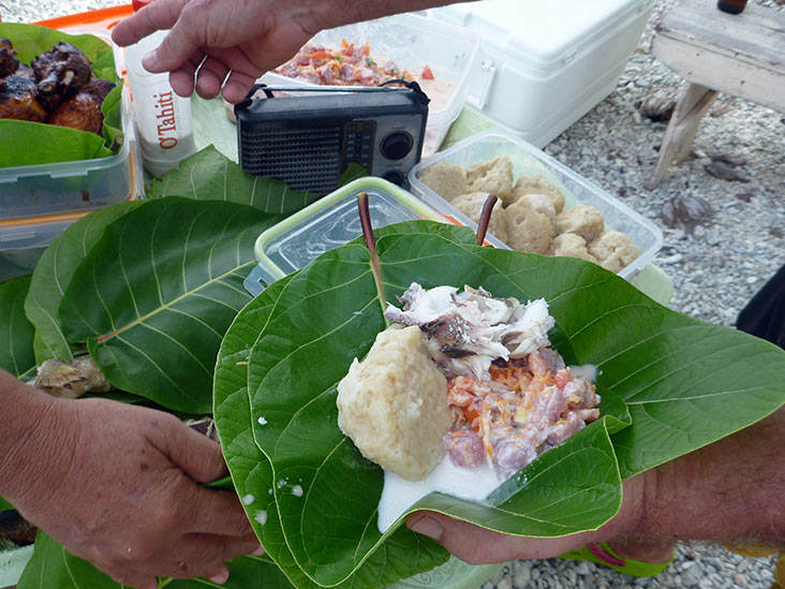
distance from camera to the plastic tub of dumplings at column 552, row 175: 94 centimetres.
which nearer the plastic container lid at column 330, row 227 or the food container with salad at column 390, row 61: The plastic container lid.
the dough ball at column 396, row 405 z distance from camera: 53 centimetres.
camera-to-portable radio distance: 80 centimetres.
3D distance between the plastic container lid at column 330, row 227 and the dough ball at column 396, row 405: 23 centimetres.
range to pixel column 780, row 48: 135 centimetres.
